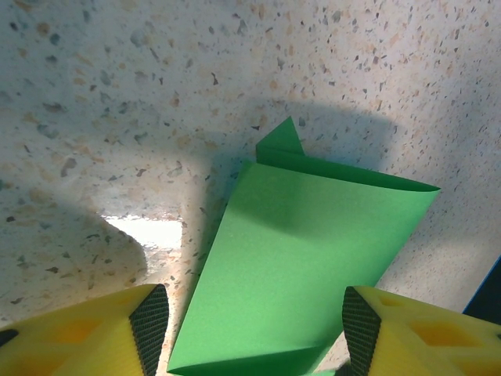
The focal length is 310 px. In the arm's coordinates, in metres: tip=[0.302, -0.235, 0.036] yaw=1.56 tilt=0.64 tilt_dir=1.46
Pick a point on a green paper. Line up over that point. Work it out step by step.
Green paper: at (311, 227)
Spot straight below the gripper: (215, 256)
Offset right in the image ≈ 0.040 m
Offset up in the image ≈ -0.001 m
Image right, in the arm's axes = (cos(yaw), sin(yaw)) = (cos(1.56), sin(1.56)) = (0.011, 1.000)
Image up, in the arm's axes = (-sin(yaw), cos(yaw)) = (-1.000, 0.011)
Move = offset right · image right + offset up · image up = 0.040 · (0.011, 1.000) + (-0.001) · (-1.000, 0.011) = (0.001, 0.040) m
Goal = tip + move = (0.302, -0.235) + (0.001, 0.040) = (0.303, -0.195) m
Length of the move = √(0.001² + 0.040²) = 0.040 m
Lined up already (within 0.02 m)? 0.040 ≥ 0.02, so no
